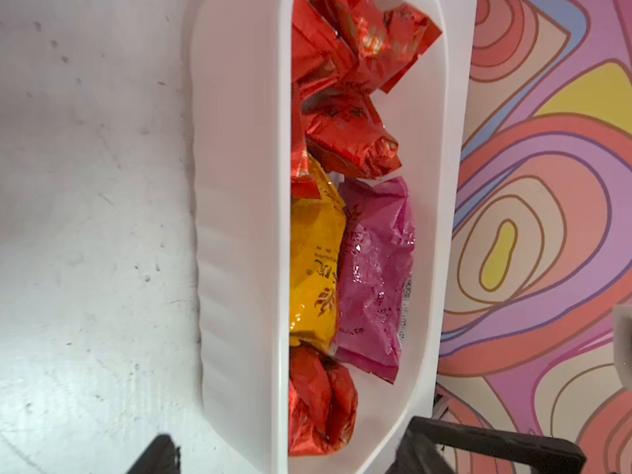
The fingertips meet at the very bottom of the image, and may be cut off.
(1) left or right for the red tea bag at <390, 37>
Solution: right
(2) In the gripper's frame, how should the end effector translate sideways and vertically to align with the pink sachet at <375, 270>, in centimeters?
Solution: 5.8 centimeters to the right / 5.2 centimeters down
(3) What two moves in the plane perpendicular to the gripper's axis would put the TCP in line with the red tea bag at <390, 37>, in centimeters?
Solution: 5.4 centimeters to the right / 7.8 centimeters up
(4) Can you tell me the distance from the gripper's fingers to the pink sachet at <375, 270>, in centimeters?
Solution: 17.9 centimeters
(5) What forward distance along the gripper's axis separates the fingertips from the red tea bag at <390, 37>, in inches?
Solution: 6.4 inches
